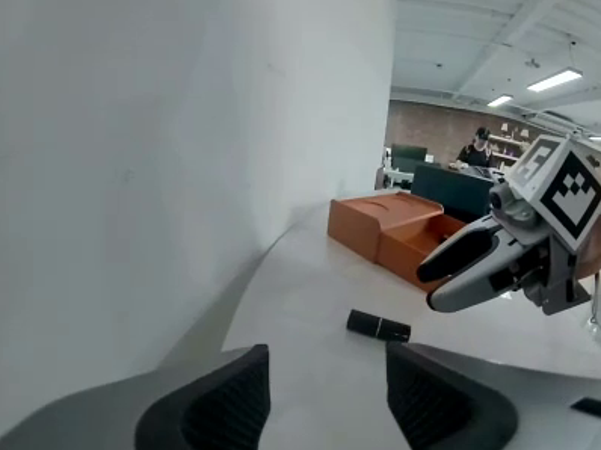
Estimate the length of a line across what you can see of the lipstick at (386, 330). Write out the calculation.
Physical span ≈ 7.3 cm
Edges: (347, 319), (410, 337)
Span in pixels = √((410 − 347)² + (337 − 319)²) = 66 px
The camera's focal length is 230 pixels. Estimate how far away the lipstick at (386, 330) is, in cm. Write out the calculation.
Distance = focal length × physical span / span in pixels = 230 × 7.3 / 66 = 25.4 cm
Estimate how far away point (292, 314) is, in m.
0.27
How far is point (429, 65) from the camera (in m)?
2.98
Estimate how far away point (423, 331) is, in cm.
25.7
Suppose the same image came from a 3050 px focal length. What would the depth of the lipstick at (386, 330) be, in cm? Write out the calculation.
Distance = focal length × physical span / span in pixels = 3050 × 7.3 / 66 = 337.3 cm
